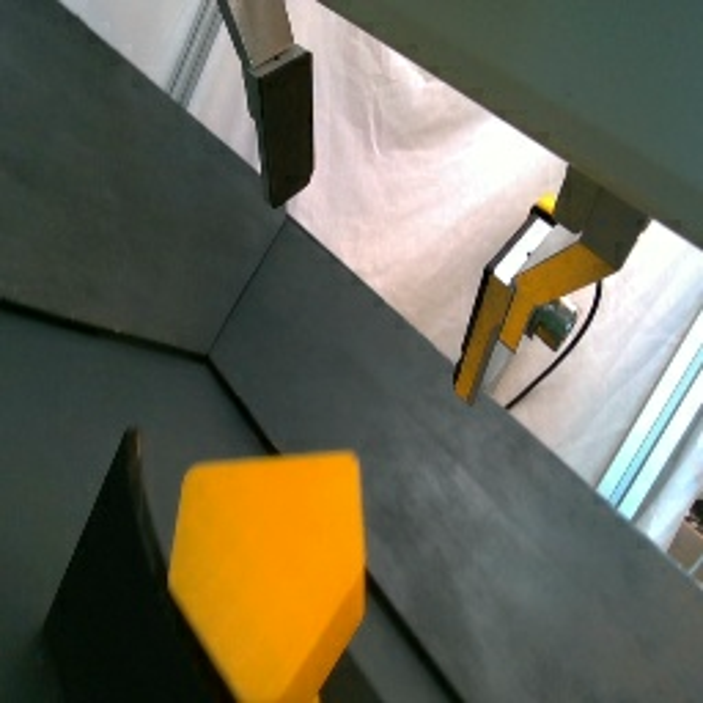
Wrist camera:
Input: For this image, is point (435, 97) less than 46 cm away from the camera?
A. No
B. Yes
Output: A. No
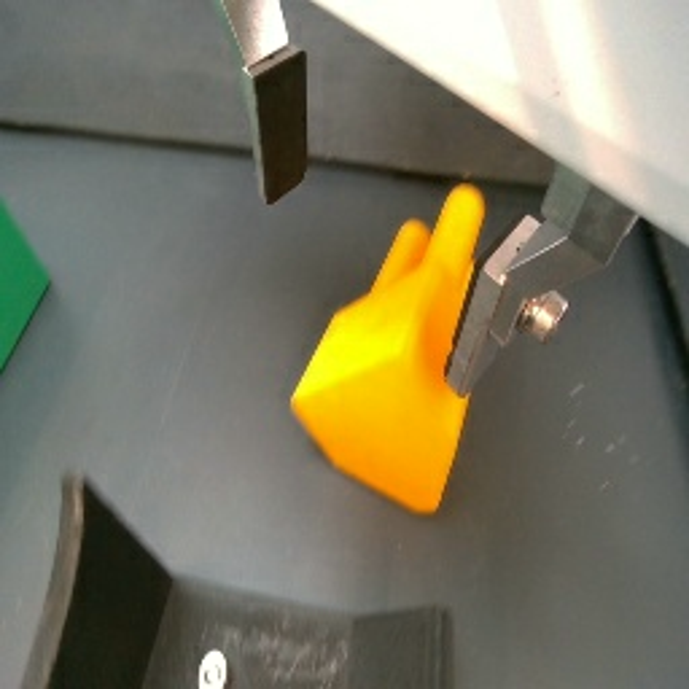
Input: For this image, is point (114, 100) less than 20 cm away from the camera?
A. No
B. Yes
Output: A. No
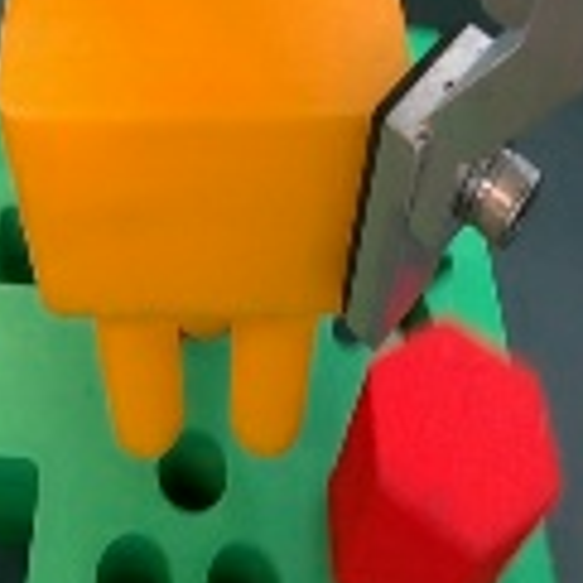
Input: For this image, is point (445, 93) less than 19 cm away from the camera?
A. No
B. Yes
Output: B. Yes
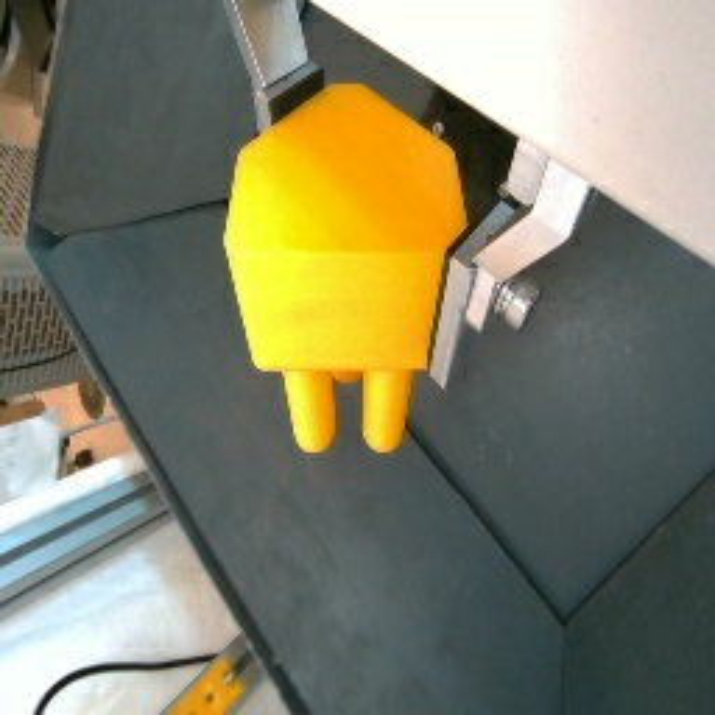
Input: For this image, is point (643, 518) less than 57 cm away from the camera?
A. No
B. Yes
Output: B. Yes
